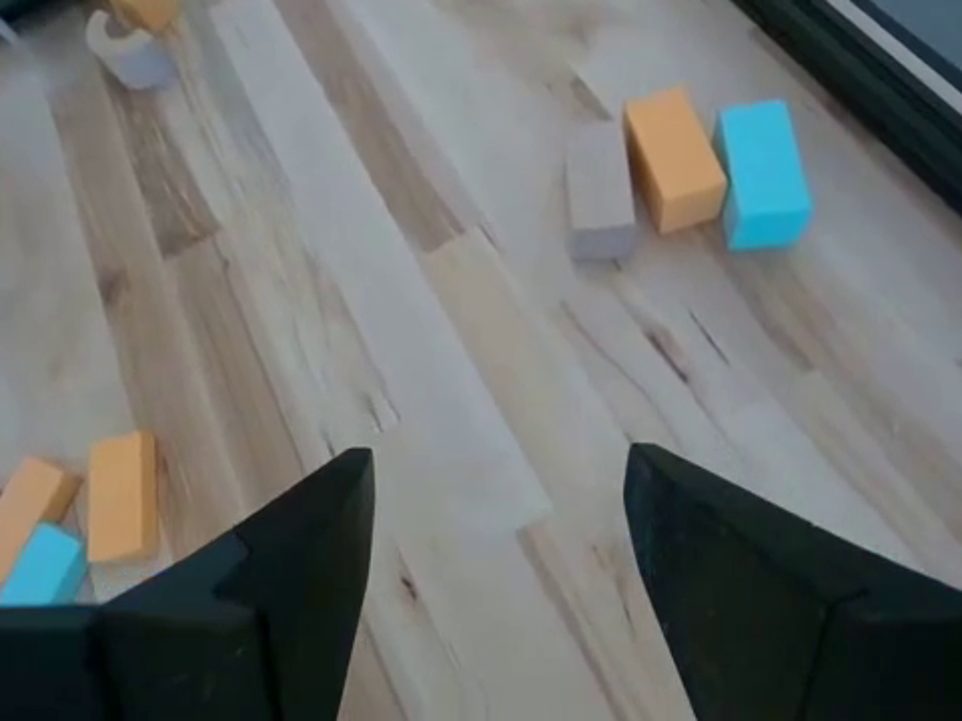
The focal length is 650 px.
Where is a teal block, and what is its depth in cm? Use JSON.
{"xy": [766, 213], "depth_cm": 28.5}
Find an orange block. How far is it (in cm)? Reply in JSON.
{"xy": [682, 179], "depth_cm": 29.7}
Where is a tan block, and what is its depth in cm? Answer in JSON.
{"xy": [121, 463], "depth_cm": 32.6}
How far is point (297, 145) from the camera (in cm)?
39.5
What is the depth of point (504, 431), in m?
0.304
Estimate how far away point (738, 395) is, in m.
0.287
